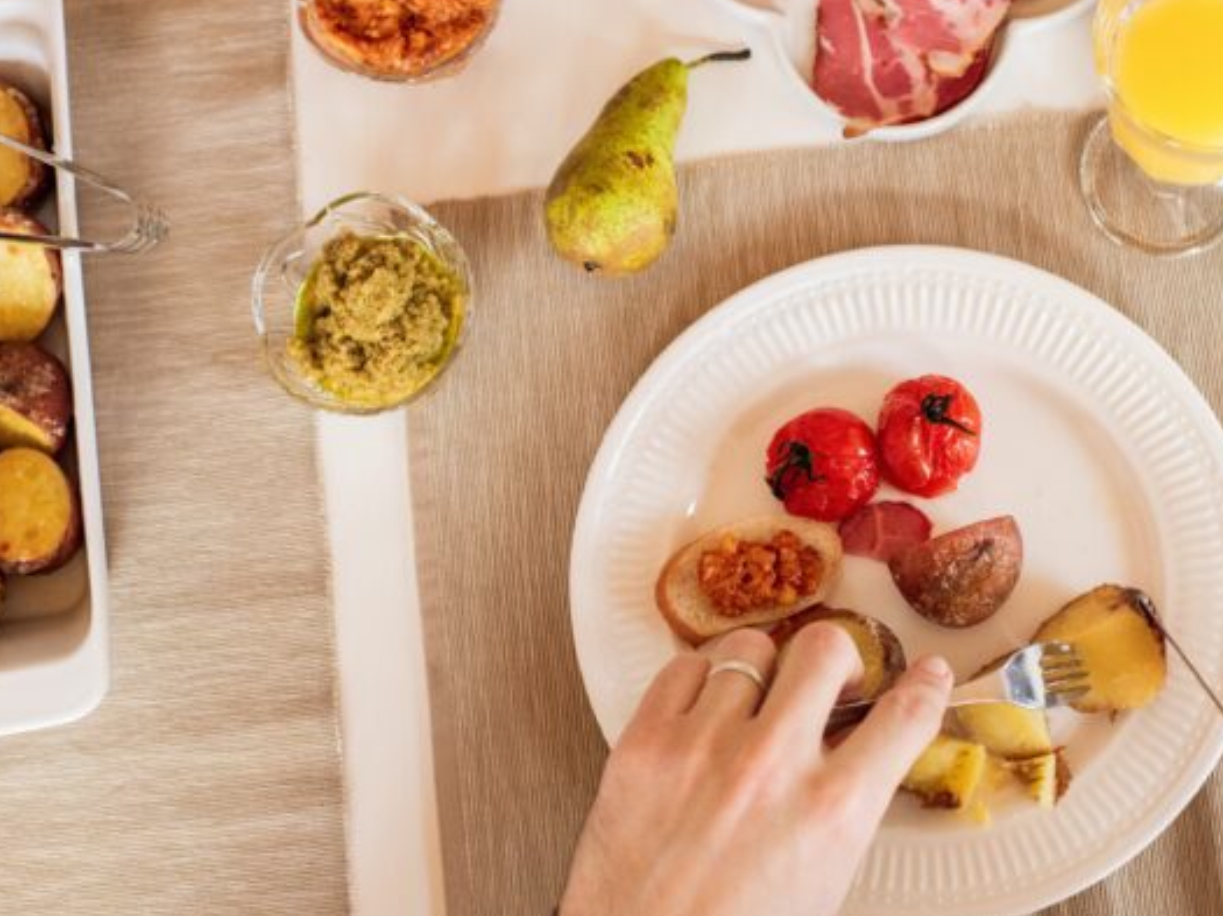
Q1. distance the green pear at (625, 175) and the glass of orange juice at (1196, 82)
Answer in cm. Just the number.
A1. 20.7

